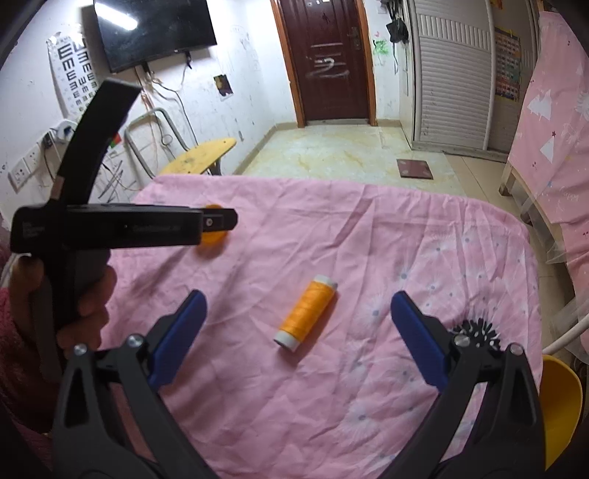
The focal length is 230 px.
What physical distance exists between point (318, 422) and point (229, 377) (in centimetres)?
6.5

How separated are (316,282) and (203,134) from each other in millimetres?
1532

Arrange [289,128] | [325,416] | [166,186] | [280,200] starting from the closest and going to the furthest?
[325,416] < [280,200] < [166,186] < [289,128]

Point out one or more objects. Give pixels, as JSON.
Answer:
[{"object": "yellow bin", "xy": [559, 398]}, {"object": "orange thread spool", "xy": [307, 313]}, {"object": "cup", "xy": [211, 237]}]

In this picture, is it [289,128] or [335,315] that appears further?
[289,128]

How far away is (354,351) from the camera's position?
0.123m

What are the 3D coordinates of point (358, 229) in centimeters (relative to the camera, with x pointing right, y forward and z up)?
(5.1, 18.9, 0.2)

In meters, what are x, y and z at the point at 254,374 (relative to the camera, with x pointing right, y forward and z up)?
(-0.028, 0.123, -0.091)

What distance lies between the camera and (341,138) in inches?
80.62

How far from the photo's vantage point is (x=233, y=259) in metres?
0.196

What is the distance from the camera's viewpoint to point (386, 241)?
0.176 meters

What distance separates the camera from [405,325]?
0.302 ft

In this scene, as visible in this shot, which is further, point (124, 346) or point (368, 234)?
point (368, 234)

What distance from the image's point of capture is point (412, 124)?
1.583 m

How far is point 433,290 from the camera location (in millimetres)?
138

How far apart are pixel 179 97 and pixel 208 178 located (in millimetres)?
1218

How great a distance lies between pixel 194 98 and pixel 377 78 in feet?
5.738

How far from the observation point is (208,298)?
17.1cm
